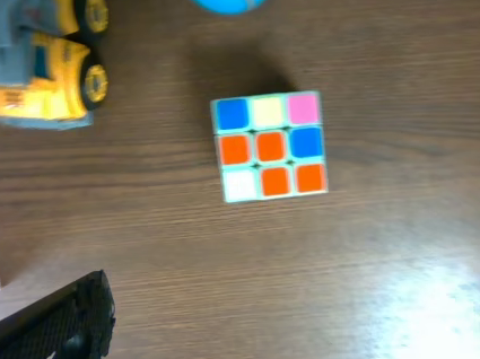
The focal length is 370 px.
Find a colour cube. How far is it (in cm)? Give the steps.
Pixel: (268, 124)
Edges: (217, 152), (323, 141)
Size in the image = sqrt((323 - 217)^2 + (152 - 141)^2) = 107 px
Physical size: about 5.7 cm
Depth = focal length * physical size / size in the image = 370 * 5.7 / 107 = 19.7 cm
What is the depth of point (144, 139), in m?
0.249
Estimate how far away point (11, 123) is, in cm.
21.5
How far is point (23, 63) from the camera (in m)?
0.176
